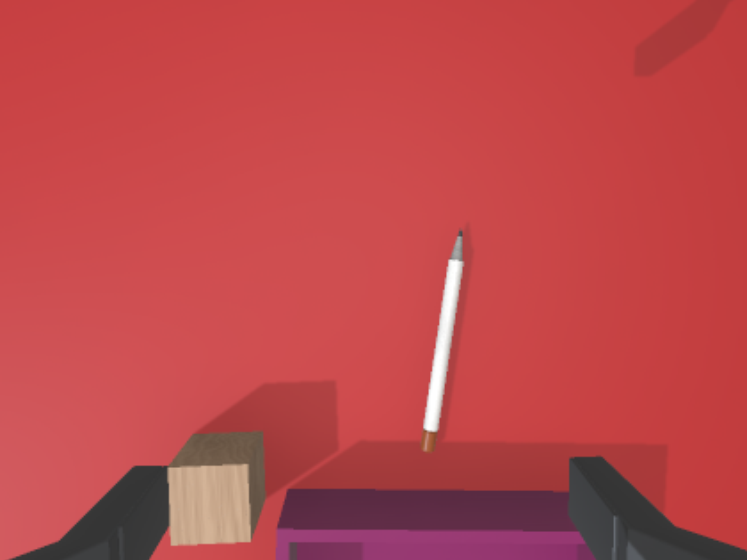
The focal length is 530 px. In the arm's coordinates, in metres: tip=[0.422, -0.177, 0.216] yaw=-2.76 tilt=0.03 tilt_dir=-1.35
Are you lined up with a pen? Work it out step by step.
Pen: at (443, 347)
Going straight down, the gripper lands at: (367, 327)
Offset right in the image ≈ 0.036 m
Offset up in the image ≈ -0.009 m
Image right, in the arm's axes = (cos(yaw), sin(yaw)) = (cos(-2.76), sin(-2.76)) = (-0.928, -0.372)
Image up, in the arm's axes = (-sin(yaw), cos(yaw)) = (0.372, -0.928)
Move = offset right × image right + offset up × image up = 0.036 × (-0.928, -0.372) + (-0.009) × (0.372, -0.928) = (-0.037, -0.005) m
Goal = tip + move = (0.422, -0.177) + (-0.037, -0.005) = (0.385, -0.182) m
Distance to move = √((-0.037)² + (-0.005)²) = 0.037 m
Lined up (within 0.02 m)? 0.037 ≥ 0.02, so no
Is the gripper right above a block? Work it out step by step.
Block: at (217, 488)
Going straight down, the gripper lands at: (367, 327)
Offset right in the image ≈ -0.065 m
Offset up in the image ≈ -0.061 m
Image right, in the arm's axes = (cos(yaw), sin(yaw)) = (cos(-2.76), sin(-2.76)) = (-0.928, -0.372)
Image up, in the arm's axes = (-sin(yaw), cos(yaw)) = (0.372, -0.928)
Move = offset right × image right + offset up × image up = -0.065 × (-0.928, -0.372) + (-0.061) × (0.372, -0.928) = (0.038, 0.081) m
Goal = tip + move = (0.422, -0.177) + (0.038, 0.081) = (0.460, -0.096) m
Distance to move = √(0.038² + 0.081²) = 0.089 m
Lined up (within 0.02 m)? 0.089 ≥ 0.02, so no
